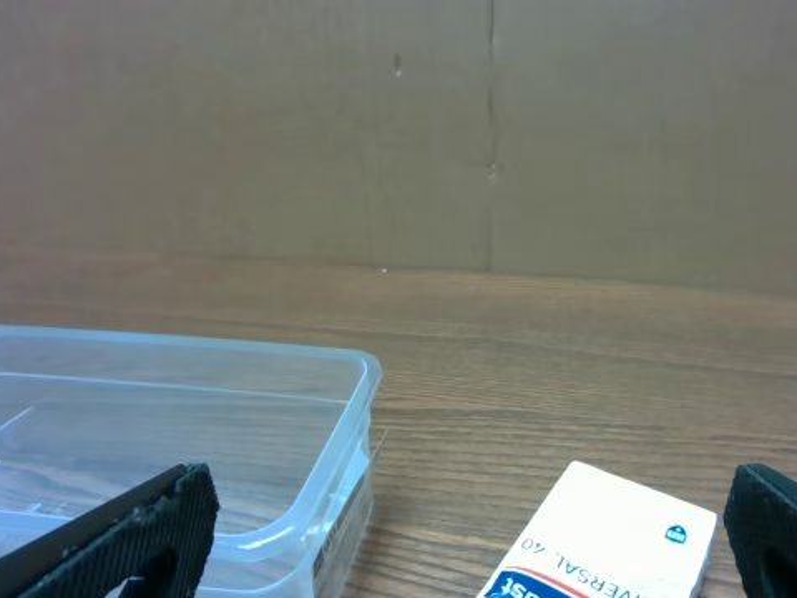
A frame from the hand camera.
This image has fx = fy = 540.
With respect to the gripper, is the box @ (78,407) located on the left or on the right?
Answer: left
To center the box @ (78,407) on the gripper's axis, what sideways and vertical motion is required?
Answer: left by 253 millimetres; down by 140 millimetres
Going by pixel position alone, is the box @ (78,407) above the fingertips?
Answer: yes
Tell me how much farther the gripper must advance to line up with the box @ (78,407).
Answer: about 214 millimetres
